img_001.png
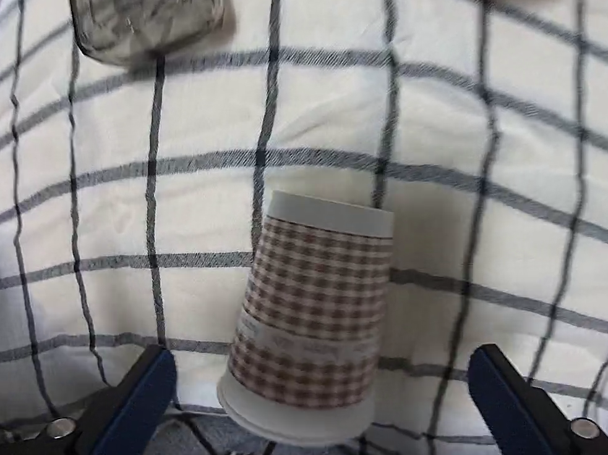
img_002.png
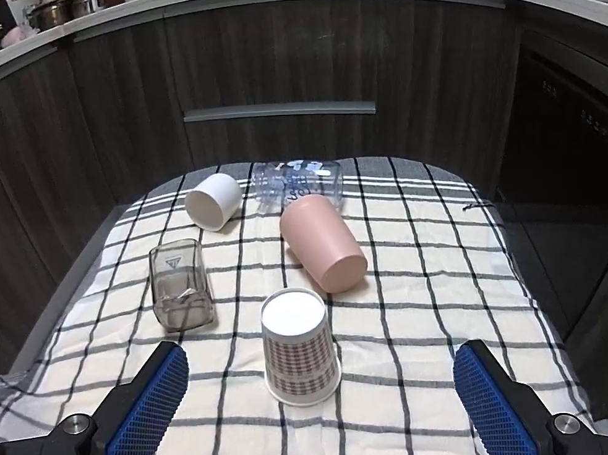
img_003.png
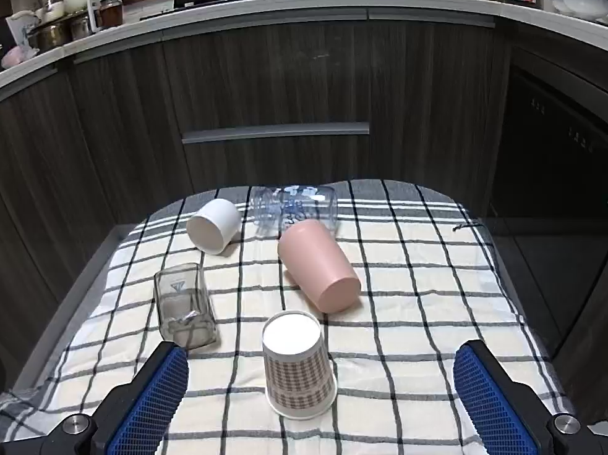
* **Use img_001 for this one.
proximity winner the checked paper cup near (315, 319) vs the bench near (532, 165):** the checked paper cup
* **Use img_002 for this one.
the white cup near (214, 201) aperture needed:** 9 centimeters
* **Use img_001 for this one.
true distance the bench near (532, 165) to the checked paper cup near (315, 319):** 13 centimeters
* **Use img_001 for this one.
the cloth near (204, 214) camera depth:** 19 centimeters
